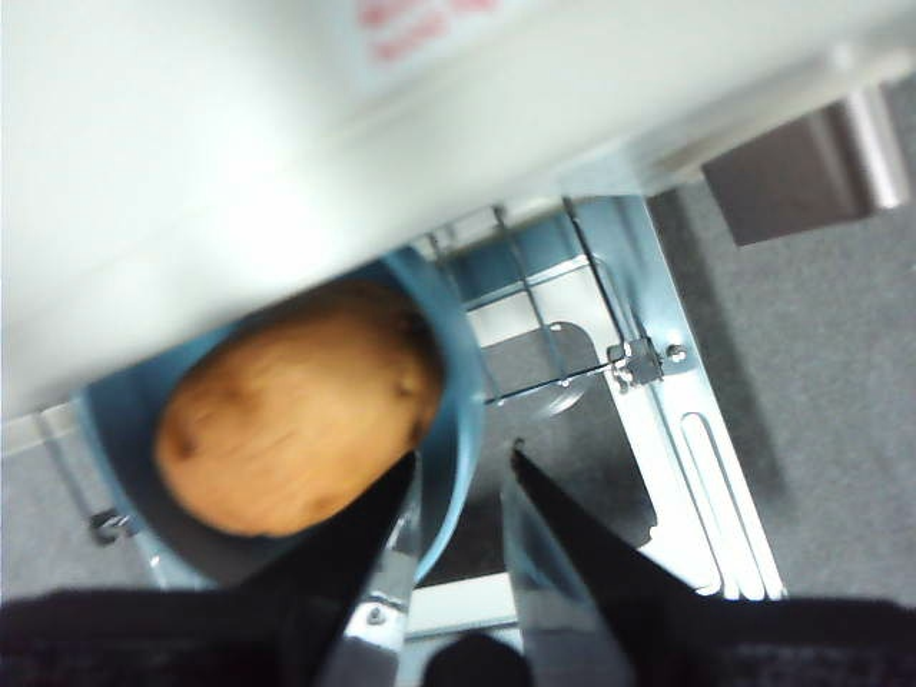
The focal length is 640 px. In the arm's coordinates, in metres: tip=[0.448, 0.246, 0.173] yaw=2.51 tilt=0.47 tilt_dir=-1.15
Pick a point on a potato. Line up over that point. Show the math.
Potato: at (296, 414)
Where the gripper would land: (594, 370)
Offset right in the picture ≈ -0.041 m
Offset up in the picture ≈ 0.006 m, after correcting for the viewing angle (in raw pixels, the point is below the landing spot)
Picture right, in the arm's axes = (cos(yaw), sin(yaw)) = (cos(2.51), sin(2.51)) = (-0.807, 0.590)
Picture up, in the arm's axes = (-sin(yaw), cos(yaw)) = (-0.590, -0.807)
Move = offset right × picture right + offset up × picture up = -0.041 × (-0.807, 0.590) + 0.006 × (-0.590, -0.807) = (0.030, -0.029) m
New position = tip + move = (0.448, 0.246) + (0.030, -0.029) = (0.478, 0.217) m
Distance to move = √(0.030² + (-0.029)²) = 0.042 m
Lined up before the move (within 0.02 m)? 0.042 ≥ 0.02, so no
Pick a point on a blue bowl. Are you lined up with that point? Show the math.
Blue bowl: at (119, 407)
Where the gripper would land: (594, 370)
Offset right in the picture ≈ -0.113 m
Offset up in the picture ≈ -0.003 m
Picture right, in the arm's axes = (cos(yaw), sin(yaw)) = (cos(2.51), sin(2.51)) = (-0.807, 0.590)
Picture up, in the arm's axes = (-sin(yaw), cos(yaw)) = (-0.590, -0.807)
Move = offset right × picture right + offset up × picture up = -0.113 × (-0.807, 0.590) + (-0.003) × (-0.590, -0.807) = (0.093, -0.064) m
New position = tip + move = (0.448, 0.246) + (0.093, -0.064) = (0.541, 0.182) m
Distance to move = √(0.093² + (-0.064)²) = 0.113 m
Lined up (within 0.02 m)? 0.113 ≥ 0.02, so no
